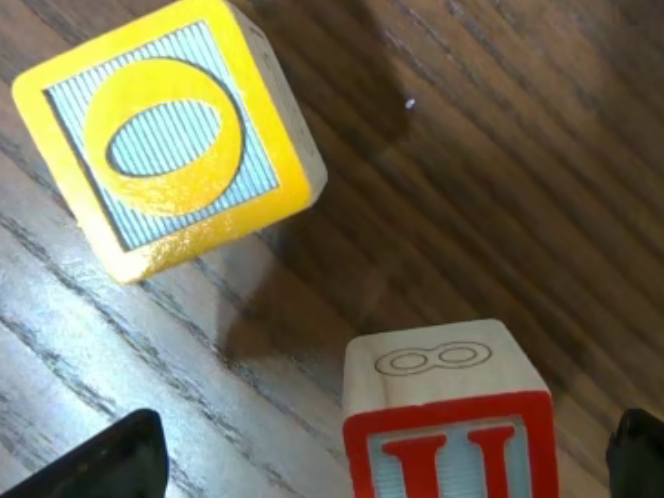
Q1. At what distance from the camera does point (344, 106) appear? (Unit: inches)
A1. approximately 4.1in

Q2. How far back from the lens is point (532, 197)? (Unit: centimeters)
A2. approximately 10.5cm

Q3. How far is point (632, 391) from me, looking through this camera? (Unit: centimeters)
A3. approximately 11.2cm

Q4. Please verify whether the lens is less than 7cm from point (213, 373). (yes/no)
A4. no

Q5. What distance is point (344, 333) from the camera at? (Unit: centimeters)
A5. approximately 11.2cm

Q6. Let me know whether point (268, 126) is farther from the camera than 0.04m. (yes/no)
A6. yes

